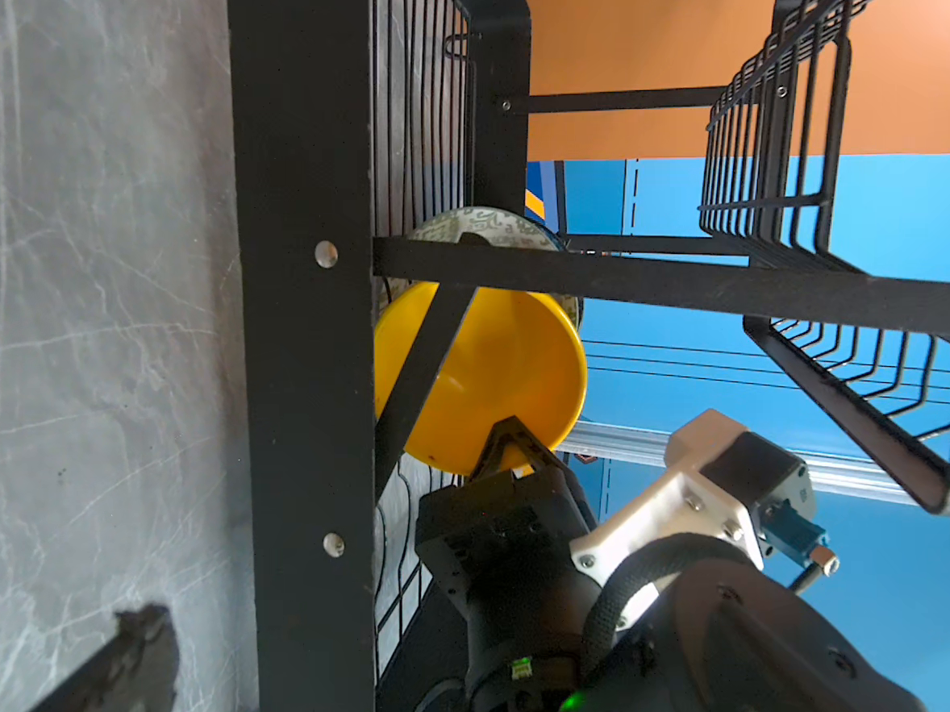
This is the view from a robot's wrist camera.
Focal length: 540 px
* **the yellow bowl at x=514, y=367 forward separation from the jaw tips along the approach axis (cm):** 20
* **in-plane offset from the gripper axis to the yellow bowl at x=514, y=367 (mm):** right by 42, down by 66
